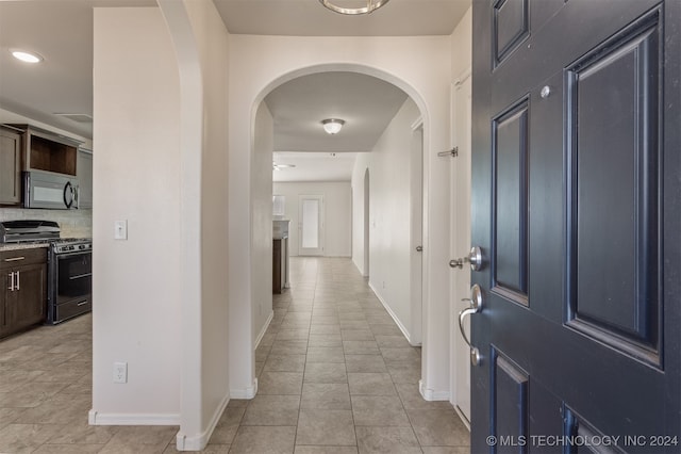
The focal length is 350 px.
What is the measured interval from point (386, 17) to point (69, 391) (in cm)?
336

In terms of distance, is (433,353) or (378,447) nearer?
(378,447)

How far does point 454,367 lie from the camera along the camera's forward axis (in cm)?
230

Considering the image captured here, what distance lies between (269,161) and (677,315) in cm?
407

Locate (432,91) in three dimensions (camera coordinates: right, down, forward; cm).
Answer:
(63, -92, 236)

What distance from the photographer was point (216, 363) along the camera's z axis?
6.91ft

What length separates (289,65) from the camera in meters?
2.35

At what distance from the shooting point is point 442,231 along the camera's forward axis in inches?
92.9

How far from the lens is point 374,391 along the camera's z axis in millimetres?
2496

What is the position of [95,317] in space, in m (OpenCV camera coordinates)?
(-1.47, 0.54, 2.08)

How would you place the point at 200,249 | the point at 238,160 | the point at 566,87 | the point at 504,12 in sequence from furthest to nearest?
the point at 238,160 > the point at 200,249 > the point at 504,12 > the point at 566,87

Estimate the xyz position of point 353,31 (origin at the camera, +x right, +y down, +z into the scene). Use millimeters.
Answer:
(87, -1283, 2271)

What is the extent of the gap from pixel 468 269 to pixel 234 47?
6.90ft

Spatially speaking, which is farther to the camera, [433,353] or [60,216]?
[60,216]

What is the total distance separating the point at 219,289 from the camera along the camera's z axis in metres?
2.16

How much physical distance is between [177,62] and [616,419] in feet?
7.43

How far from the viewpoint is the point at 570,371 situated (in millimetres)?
634

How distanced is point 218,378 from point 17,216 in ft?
12.6

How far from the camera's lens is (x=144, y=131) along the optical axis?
80.5 inches

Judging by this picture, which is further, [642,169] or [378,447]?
[378,447]

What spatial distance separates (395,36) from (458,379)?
2.32m

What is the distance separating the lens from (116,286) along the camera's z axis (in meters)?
2.05

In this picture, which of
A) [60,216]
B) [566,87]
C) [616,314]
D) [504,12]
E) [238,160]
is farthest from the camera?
[60,216]
